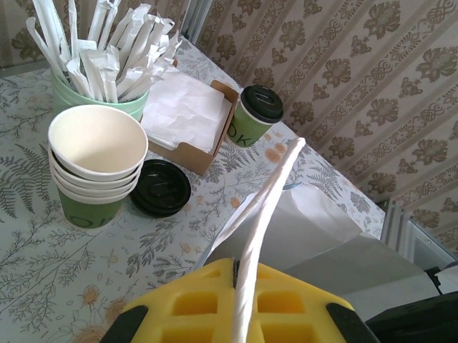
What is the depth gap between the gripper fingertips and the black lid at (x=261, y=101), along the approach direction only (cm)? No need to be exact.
44 centimetres
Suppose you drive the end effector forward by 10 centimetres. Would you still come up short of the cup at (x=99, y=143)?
Yes
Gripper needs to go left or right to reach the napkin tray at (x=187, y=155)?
Left
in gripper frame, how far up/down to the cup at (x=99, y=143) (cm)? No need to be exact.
4 centimetres down
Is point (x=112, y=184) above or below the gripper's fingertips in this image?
Above
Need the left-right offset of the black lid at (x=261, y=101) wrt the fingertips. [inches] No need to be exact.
2 inches to the right
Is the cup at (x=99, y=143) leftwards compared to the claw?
Yes
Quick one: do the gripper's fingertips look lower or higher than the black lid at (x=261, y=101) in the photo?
Lower
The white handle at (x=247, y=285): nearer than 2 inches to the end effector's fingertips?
Yes
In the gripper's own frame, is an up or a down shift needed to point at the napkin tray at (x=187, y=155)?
Down
